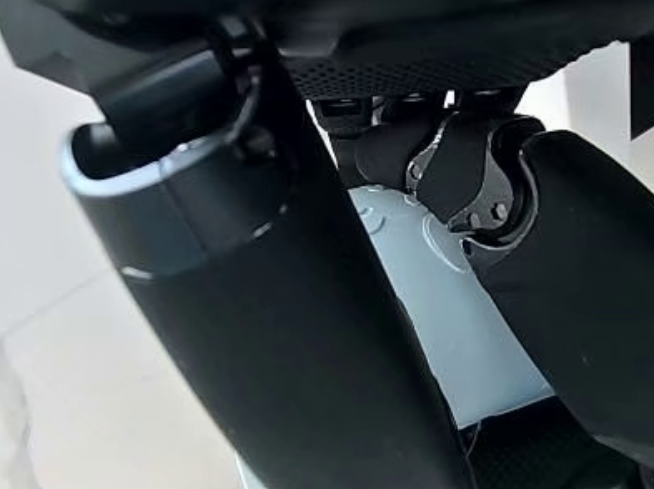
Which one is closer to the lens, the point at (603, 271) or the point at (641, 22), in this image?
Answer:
The point at (641, 22)
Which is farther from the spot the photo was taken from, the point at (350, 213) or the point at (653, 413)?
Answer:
The point at (653, 413)
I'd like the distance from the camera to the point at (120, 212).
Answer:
Around 6.3cm
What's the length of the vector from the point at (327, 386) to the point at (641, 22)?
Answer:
Around 6.3cm
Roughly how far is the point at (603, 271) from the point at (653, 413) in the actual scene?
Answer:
Around 3.0cm
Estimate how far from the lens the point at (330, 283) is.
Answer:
Around 7.0cm
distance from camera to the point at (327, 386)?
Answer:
Around 7.4cm
